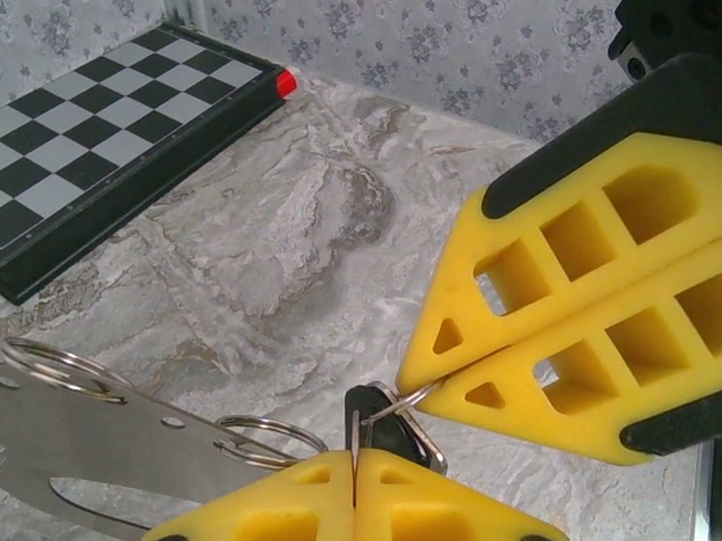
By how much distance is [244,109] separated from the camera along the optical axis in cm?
56.0

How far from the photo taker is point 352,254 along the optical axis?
0.472 meters

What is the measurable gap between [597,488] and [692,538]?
0.062 meters

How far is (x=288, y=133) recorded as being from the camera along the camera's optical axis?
0.577 metres

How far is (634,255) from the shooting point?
0.081 metres

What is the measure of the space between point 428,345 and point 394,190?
17.55 inches

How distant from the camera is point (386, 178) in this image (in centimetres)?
54.2

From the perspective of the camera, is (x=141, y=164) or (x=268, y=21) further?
(x=268, y=21)

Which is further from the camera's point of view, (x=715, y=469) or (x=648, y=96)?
(x=715, y=469)

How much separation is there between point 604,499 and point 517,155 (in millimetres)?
360

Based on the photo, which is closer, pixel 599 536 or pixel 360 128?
pixel 599 536

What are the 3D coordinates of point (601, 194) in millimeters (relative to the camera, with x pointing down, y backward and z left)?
(-12, -84, -37)

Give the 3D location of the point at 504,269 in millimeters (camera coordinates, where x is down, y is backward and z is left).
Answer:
(0, -100, -26)

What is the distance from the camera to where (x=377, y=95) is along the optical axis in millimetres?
637

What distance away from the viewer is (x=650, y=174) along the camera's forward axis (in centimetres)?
8.2

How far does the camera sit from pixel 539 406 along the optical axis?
0.089 metres
